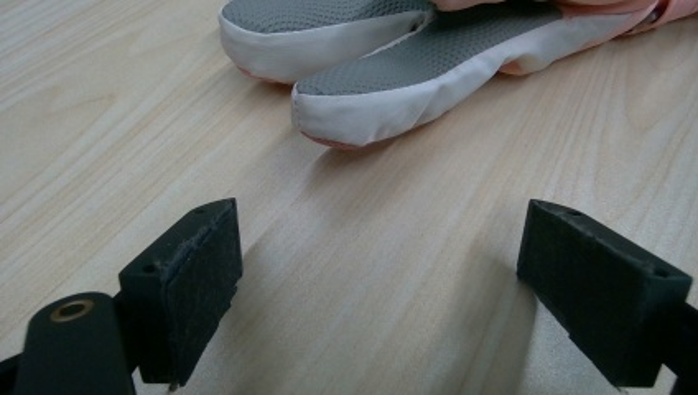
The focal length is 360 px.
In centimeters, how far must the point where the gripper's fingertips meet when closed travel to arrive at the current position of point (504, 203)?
4.0

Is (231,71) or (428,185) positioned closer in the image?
(428,185)

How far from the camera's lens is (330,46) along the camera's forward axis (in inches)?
4.54

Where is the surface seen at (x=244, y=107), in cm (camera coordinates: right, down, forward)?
(-3.8, -3.3, 13.1)

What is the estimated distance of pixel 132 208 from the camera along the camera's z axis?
112 millimetres

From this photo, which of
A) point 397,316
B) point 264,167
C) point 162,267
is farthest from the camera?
point 264,167

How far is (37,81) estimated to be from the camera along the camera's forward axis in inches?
5.38

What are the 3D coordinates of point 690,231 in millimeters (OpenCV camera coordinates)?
(106, 11, 110)

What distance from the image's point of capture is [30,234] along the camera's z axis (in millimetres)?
108

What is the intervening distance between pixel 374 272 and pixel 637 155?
0.334ft

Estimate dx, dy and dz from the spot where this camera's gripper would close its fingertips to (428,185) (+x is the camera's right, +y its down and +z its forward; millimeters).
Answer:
(16, -10, 4)

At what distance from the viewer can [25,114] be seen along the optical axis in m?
0.13

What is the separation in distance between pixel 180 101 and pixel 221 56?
2.6cm

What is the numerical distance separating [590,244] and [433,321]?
4.5 centimetres

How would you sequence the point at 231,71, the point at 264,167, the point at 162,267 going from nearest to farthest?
the point at 162,267
the point at 264,167
the point at 231,71

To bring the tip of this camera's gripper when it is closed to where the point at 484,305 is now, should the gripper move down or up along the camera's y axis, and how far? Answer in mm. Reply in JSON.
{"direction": "down", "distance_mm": 24}

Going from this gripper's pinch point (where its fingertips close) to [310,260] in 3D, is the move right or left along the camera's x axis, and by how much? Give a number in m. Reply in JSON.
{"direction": "left", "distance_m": 0.022}

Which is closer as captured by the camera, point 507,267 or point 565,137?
point 507,267

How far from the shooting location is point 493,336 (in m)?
0.10

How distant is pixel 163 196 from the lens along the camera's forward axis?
0.11 metres

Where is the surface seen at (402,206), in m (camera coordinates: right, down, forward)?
(0.017, 0.003, 0.113)

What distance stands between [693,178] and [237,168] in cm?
15.3

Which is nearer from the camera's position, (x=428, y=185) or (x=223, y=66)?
(x=428, y=185)

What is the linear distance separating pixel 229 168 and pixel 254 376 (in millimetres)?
64

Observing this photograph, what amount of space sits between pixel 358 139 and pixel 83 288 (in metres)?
0.09

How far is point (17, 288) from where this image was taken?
0.10 meters

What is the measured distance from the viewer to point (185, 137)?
0.12 m
